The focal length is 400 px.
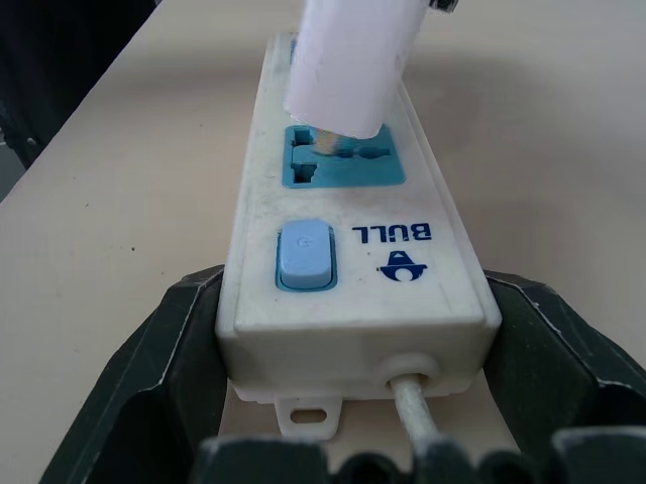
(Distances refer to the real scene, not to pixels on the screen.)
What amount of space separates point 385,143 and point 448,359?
6.3cm

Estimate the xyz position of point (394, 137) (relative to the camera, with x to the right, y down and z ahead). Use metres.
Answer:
(0.022, -0.030, 0.117)

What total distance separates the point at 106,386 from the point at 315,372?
38 millimetres

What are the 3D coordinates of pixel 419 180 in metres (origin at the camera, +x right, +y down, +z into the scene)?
(0.026, -0.015, 0.101)

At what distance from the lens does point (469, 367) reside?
0.080 m

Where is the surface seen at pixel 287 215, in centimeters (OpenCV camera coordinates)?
(-0.7, -0.6, 9.3)

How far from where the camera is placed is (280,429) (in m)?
0.094

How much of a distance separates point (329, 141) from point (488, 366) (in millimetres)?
68

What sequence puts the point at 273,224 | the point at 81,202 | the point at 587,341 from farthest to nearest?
1. the point at 81,202
2. the point at 273,224
3. the point at 587,341

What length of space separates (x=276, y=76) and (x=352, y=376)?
12.1cm

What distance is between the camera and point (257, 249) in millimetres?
86

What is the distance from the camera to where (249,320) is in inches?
2.87

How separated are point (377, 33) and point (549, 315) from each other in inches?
2.32

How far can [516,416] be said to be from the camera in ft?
0.236

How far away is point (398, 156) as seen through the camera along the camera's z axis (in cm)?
10.9

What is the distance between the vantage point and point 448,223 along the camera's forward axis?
0.090m

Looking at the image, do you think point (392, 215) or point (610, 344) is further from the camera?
point (392, 215)

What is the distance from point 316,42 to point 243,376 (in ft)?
0.223

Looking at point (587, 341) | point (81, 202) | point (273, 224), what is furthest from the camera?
point (81, 202)

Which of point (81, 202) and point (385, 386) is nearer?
point (385, 386)

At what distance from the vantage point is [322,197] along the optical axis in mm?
97

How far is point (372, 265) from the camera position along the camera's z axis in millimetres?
82

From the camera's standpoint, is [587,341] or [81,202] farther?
[81,202]
